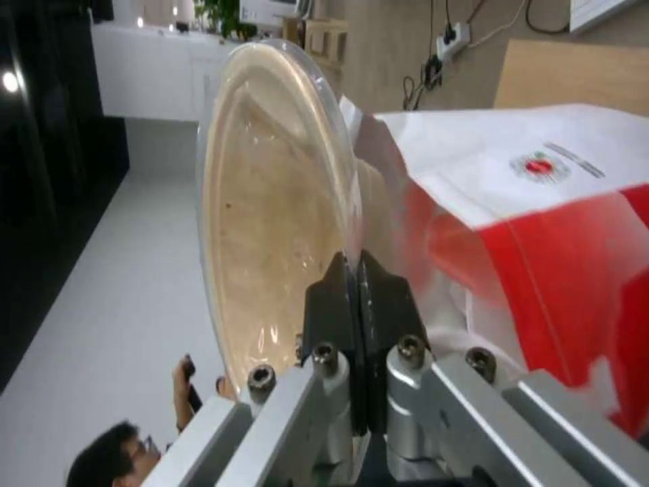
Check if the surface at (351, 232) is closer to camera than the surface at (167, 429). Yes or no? yes
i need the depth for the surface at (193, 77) about 4.91m
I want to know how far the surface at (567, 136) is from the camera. about 0.30m
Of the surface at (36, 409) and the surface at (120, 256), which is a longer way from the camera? the surface at (120, 256)
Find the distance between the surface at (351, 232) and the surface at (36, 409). about 3.70m
